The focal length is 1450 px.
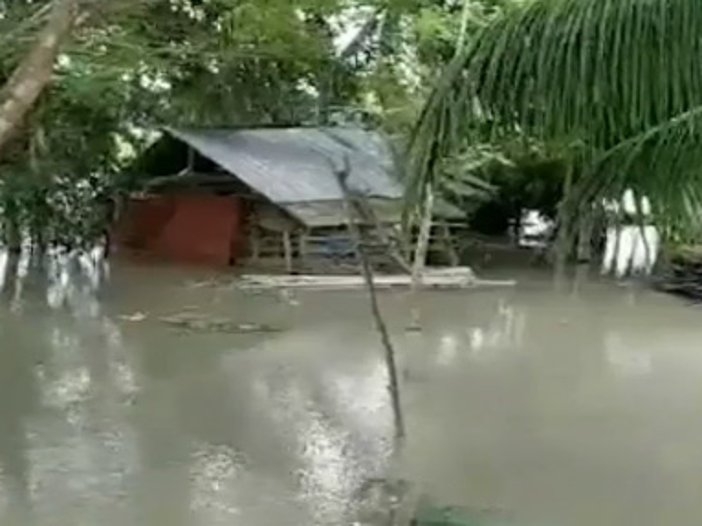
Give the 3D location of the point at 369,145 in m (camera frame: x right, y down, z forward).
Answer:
(0.22, -1.42, 17.53)

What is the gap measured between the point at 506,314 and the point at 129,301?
12.1 feet

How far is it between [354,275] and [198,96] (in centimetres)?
264

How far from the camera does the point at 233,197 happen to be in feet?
58.3

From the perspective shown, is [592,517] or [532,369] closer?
[592,517]

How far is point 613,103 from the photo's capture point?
5259mm

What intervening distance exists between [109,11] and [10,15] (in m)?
2.74

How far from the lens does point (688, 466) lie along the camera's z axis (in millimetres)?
7799

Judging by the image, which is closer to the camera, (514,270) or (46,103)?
(46,103)

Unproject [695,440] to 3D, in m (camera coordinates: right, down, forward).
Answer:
(2.03, 1.05, 8.47)

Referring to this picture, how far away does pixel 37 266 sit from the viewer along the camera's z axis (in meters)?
17.1

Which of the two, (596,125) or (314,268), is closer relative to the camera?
(596,125)

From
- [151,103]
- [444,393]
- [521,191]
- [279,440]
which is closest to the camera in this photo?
[279,440]

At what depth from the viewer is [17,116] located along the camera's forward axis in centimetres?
689

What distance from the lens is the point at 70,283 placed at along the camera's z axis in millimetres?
15772

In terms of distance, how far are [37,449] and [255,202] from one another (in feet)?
31.9

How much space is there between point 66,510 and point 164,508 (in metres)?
0.44

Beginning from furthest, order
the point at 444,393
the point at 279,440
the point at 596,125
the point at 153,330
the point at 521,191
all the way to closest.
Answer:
the point at 521,191
the point at 153,330
the point at 444,393
the point at 279,440
the point at 596,125

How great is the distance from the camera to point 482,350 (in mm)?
11786

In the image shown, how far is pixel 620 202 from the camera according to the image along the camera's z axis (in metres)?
6.28

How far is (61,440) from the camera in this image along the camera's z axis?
826 cm

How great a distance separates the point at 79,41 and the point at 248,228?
733 cm

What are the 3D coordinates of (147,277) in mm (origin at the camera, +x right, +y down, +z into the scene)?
(-2272, 164, 16340)
